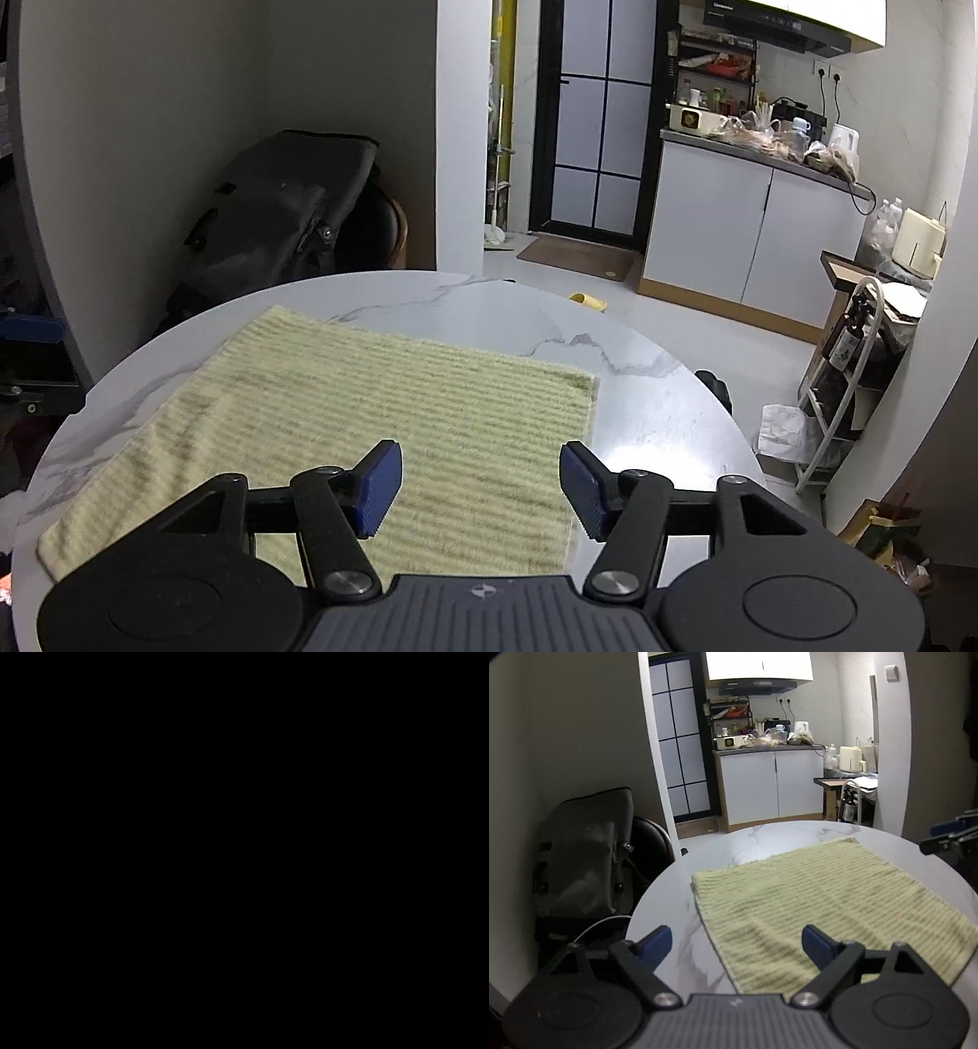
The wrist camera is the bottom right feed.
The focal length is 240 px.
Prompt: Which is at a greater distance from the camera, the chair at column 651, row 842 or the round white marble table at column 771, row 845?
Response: The chair.

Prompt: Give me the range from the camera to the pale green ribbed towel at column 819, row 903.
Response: Approximately 0.299 m.

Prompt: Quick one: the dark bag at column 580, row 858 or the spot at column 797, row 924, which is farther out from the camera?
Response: The dark bag at column 580, row 858.

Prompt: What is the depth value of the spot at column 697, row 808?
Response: Approximately 2.667 m.

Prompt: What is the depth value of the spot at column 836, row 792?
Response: Approximately 1.613 m.

